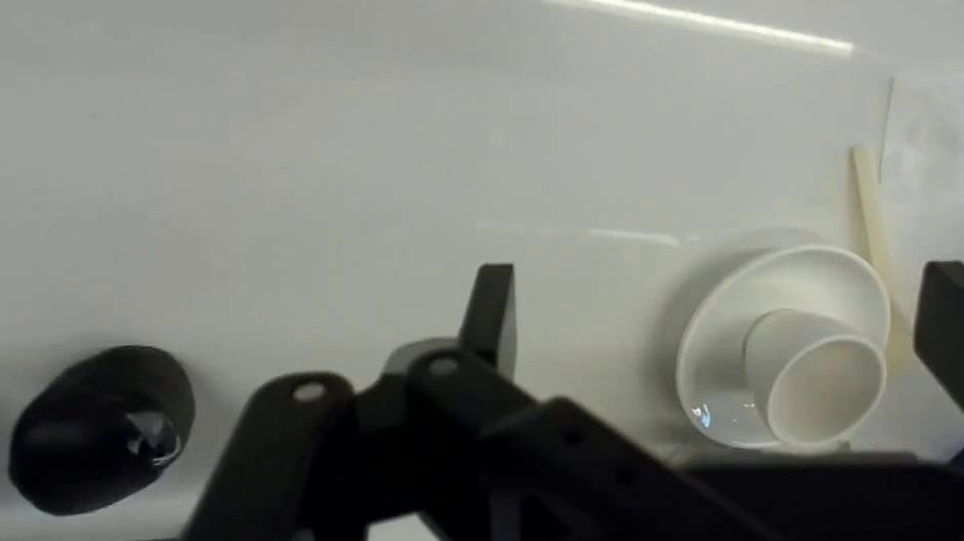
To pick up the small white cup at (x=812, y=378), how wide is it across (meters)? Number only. 0.066
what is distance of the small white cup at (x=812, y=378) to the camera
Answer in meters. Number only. 0.345
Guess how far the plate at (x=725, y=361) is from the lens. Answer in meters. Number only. 0.384
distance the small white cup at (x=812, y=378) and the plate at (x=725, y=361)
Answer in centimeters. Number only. 5.1
